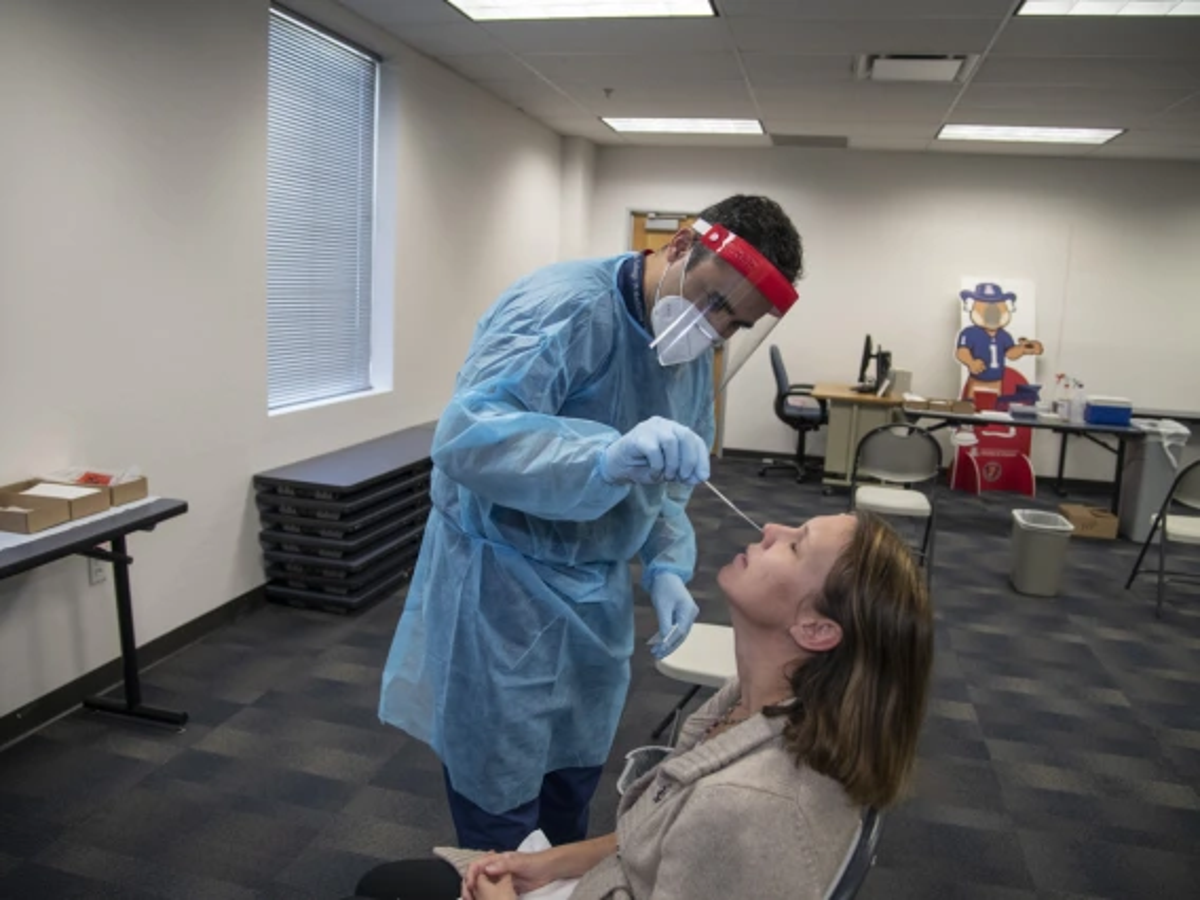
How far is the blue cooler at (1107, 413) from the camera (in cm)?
538.3
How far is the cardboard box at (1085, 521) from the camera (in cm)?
546.9
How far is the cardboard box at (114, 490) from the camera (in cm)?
262.3
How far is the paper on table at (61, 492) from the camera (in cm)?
246.7
